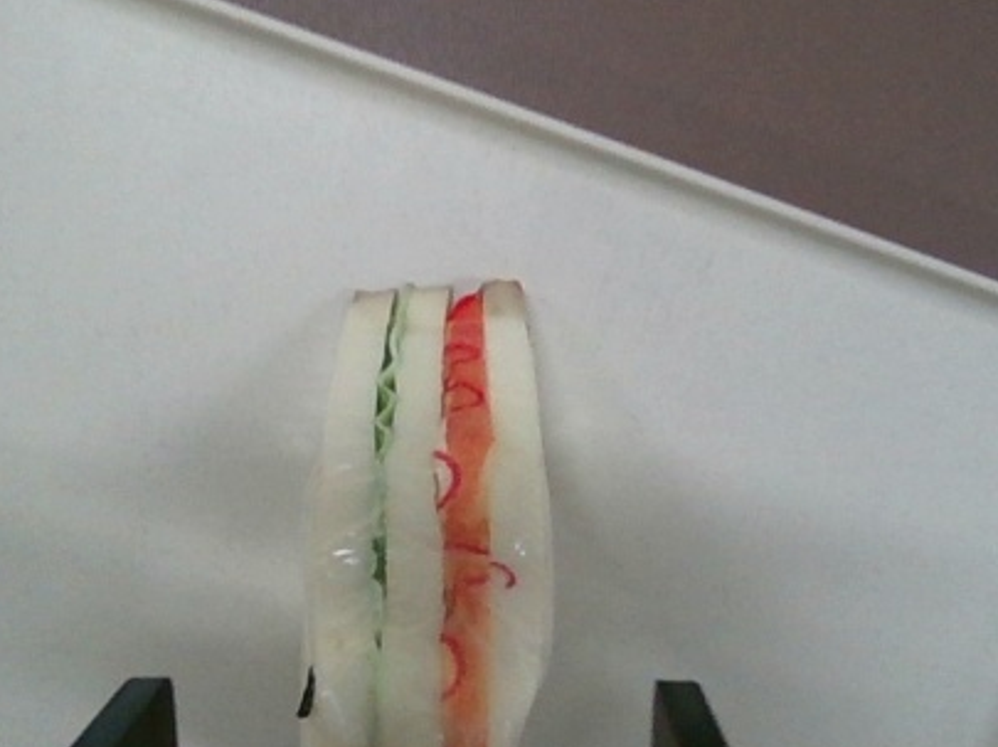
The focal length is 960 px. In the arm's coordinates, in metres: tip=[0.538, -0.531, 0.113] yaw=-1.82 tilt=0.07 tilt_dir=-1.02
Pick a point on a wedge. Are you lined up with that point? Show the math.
Wedge: at (427, 612)
Where the gripper would land: (423, 641)
Error right in the image ≈ 0.001 m
Error up in the image ≈ 0.005 m
Image right, in the arm's axes = (cos(yaw), sin(yaw)) = (cos(-1.82), sin(-1.82)) = (-0.247, -0.969)
Image up, in the arm's axes = (-sin(yaw), cos(yaw)) = (0.969, -0.247)
Move = error right · image right + error up · image up = 0.001 · (-0.247, -0.969) + 0.005 · (0.969, -0.247) = (0.005, -0.002) m
Target = tip + move = (0.538, -0.531) + (0.005, -0.002) = (0.543, -0.533) m
Distance to move = √(0.005² + (-0.002)²) = 0.005 m
Lined up (within 0.02 m)? 0.005 < 0.02, so yes
